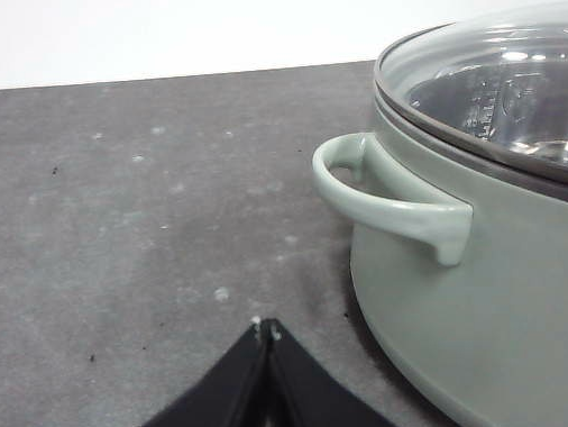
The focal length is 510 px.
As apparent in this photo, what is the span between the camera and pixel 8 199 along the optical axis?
437mm

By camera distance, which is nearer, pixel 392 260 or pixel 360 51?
pixel 392 260

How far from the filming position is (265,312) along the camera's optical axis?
309mm

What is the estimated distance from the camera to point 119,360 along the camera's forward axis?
0.918 feet

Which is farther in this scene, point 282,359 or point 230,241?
point 230,241

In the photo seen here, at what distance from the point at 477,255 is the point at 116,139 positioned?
449 millimetres

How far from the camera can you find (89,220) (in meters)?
0.405

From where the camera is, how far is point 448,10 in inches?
30.17

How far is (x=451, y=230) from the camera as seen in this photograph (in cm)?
17.9

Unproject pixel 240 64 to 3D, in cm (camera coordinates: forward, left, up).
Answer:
(74.9, 6.3, 21.6)

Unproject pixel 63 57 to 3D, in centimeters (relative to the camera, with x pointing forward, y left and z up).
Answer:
(69.6, 30.0, 21.1)

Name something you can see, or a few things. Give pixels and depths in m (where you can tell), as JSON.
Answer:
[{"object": "glass lid", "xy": [511, 80]}, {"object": "desk", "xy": [100, 221], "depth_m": 0.403}, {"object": "steamer", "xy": [506, 300], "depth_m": 0.180}]

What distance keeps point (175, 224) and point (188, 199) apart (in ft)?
0.128

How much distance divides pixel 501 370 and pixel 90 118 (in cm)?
54.0

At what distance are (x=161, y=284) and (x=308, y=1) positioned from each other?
0.530m

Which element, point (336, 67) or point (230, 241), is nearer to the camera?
point (230, 241)

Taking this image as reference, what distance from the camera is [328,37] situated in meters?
0.755

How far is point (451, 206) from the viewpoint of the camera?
0.178m
